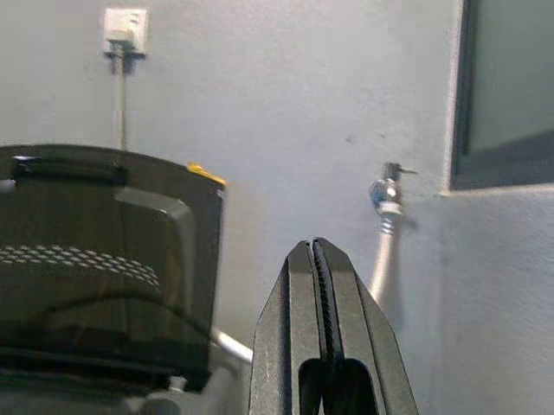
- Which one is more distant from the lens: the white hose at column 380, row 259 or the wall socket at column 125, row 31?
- The wall socket.
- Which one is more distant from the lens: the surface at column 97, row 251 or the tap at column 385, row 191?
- The tap at column 385, row 191.
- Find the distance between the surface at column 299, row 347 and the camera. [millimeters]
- 68 millimeters.
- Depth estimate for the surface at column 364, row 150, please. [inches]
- 24.1 inches.
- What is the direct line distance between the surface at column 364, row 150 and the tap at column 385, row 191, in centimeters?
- 9.4 centimeters.
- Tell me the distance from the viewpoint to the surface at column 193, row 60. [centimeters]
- 63.6 centimeters.
